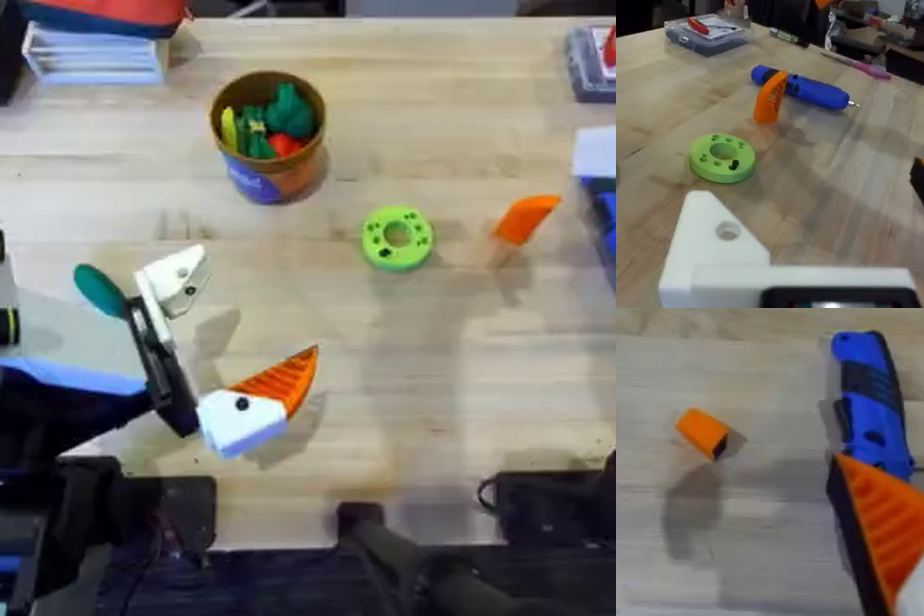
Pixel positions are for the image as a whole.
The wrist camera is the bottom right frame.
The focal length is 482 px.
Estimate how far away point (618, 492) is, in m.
0.407
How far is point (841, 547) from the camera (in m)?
0.397
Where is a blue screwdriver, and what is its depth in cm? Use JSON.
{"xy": [870, 404], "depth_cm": 37.4}
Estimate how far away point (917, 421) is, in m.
0.409
